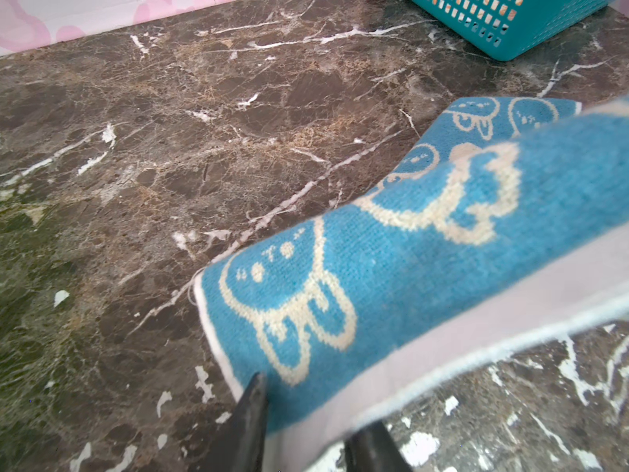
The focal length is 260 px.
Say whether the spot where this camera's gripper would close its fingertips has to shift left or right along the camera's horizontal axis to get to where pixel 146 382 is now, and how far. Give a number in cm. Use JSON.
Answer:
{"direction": "left", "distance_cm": 9.9}

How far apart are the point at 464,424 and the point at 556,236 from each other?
14.8 cm

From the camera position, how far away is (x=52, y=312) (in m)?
0.17

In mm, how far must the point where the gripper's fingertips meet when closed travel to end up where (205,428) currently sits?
101

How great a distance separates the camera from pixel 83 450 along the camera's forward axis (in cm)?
14.4

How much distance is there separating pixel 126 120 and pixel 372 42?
287 mm

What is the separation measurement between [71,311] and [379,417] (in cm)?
20.9

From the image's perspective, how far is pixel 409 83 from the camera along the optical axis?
0.30 m

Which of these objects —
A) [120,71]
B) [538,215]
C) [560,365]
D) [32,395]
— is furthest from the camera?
[120,71]

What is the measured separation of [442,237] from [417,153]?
0.532 ft

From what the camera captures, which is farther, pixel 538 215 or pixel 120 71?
pixel 120 71

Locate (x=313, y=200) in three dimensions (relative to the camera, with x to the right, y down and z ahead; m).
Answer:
(-0.002, -0.028, 0.225)

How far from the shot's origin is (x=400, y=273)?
0.282 ft

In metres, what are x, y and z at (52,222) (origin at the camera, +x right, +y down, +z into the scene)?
(-0.205, -0.010, 0.197)

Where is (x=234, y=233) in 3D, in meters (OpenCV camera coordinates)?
(-0.064, -0.002, 0.206)

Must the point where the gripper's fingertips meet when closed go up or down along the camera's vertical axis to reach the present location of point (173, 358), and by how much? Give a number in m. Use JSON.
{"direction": "down", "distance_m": 0.023}

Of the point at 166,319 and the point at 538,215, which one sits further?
the point at 166,319

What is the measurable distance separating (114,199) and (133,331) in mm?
105

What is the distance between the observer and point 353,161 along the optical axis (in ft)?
0.81

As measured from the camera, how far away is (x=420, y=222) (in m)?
0.09

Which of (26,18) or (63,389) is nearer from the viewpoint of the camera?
(63,389)

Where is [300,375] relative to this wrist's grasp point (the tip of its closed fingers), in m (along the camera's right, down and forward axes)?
(0.000, -0.007, -0.006)

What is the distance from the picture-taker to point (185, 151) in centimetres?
23.5

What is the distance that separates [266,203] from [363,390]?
167 millimetres

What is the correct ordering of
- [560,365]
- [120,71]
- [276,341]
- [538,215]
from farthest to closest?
1. [120,71]
2. [560,365]
3. [276,341]
4. [538,215]

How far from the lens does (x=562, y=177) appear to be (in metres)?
0.07

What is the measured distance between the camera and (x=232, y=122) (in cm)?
25.4
